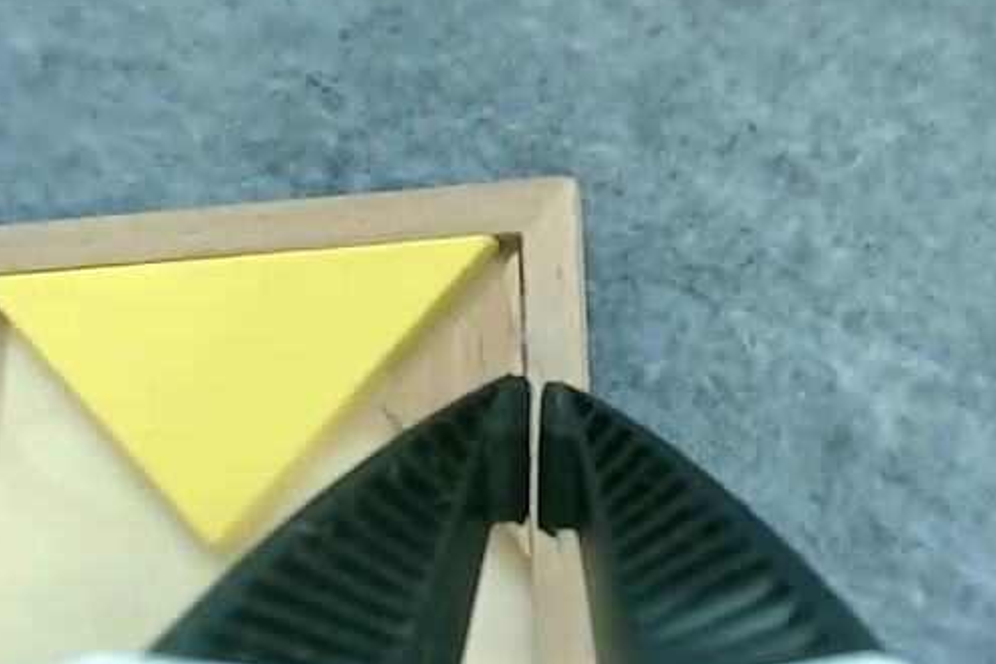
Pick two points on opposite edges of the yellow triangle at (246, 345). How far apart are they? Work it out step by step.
Physical span: about 4.3 cm
Endpoints: (239, 256), (259, 506)
Span in pixels = sqrt((259 - 239)^2 + (506 - 256)^2) = 251 px
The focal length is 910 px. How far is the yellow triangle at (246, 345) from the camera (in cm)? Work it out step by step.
Depth = focal length * physical span / span in pixels = 910 * 4.3 / 251 = 15.6 cm
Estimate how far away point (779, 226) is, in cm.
15.6
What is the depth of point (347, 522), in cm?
9.5
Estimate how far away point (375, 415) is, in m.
0.16
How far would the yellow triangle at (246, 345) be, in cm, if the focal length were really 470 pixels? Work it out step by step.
Depth = focal length * physical span / span in pixels = 470 * 4.3 / 251 = 8.1 cm
